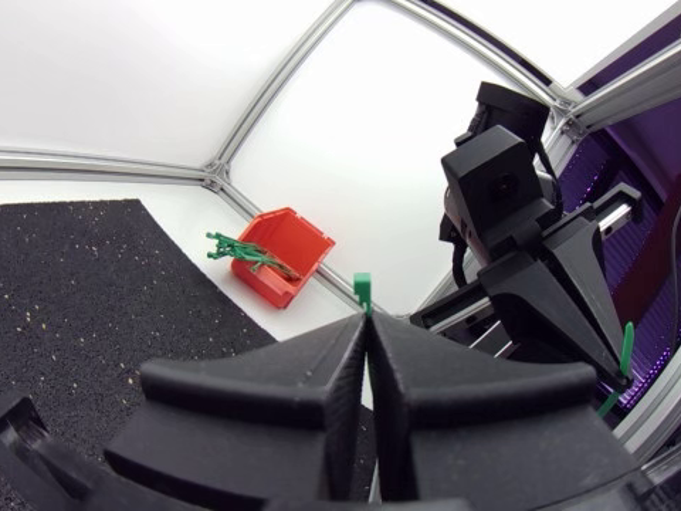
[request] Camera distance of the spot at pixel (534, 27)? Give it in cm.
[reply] 47.3
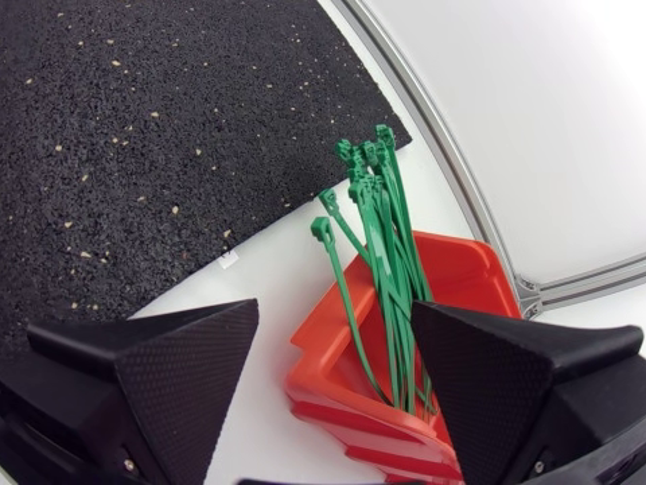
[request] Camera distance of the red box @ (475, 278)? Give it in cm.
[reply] 20.9
